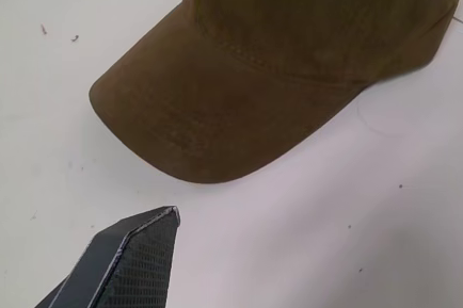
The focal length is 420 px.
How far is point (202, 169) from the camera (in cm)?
23.0
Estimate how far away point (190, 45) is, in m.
0.25
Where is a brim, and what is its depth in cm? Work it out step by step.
Position in the image: (208, 117)
Edges: (185, 180), (238, 60)
Size in the image = sqrt((238 - 185)^2 + (180 - 60)^2) = 131 px
Real size: about 7.3 cm
Depth = focal length * real size / size in the image = 420 * 7.3 / 131 = 23.4 cm
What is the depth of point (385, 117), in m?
0.25
